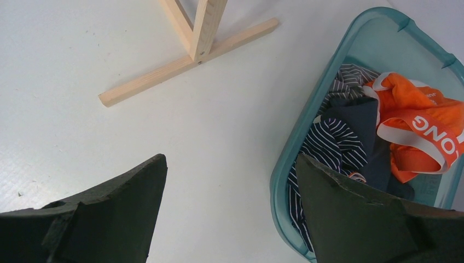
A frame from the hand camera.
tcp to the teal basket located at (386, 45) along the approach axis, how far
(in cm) 25.8 centimetres
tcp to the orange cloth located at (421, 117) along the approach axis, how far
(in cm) 13.0 centimetres
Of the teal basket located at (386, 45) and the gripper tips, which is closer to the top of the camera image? the teal basket located at (386, 45)
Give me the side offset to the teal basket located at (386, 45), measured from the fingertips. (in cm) 24.4 centimetres right
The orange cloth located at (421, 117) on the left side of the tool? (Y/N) N
